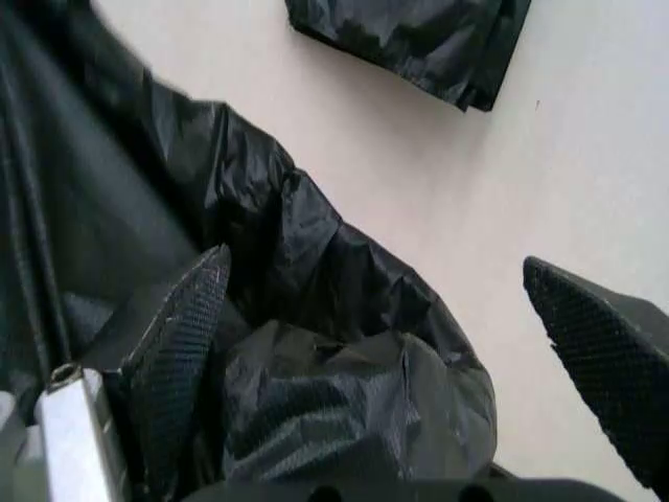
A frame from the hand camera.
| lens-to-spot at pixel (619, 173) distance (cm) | 43.3 |
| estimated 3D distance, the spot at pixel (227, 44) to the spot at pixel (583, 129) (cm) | 53.1 |
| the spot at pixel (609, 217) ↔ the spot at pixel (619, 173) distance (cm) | 4.3 |
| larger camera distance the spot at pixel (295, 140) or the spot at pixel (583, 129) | spot at pixel (295, 140) |
